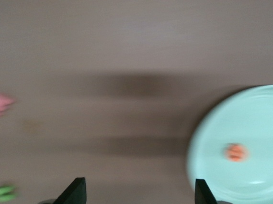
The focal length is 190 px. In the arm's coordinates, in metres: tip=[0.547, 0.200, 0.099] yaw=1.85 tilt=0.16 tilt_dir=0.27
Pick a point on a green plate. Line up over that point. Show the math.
Green plate: at (269, 128)
Going straight down, the gripper lands at: (146, 138)
Gap right in the picture ~ 0.170 m
Gap up in the picture ~ 0.014 m
Picture right, in the arm's axes = (cos(yaw), sin(yaw)) = (cos(1.85), sin(1.85)) = (-0.276, 0.961)
Picture up, in the arm's axes = (-sin(yaw), cos(yaw)) = (-0.961, -0.276)
Move = gap right * picture right + gap up * picture up = 0.170 * (-0.276, 0.961) + 0.014 * (-0.961, -0.276) = (-0.060, 0.160) m
Target = tip + move = (0.547, 0.200) + (-0.060, 0.160) = (0.487, 0.360) m
Distance to move = sqrt((-0.060)**2 + 0.160**2) = 0.171 m
Already lined up (within 0.02 m)? 0.171 >= 0.02, so no
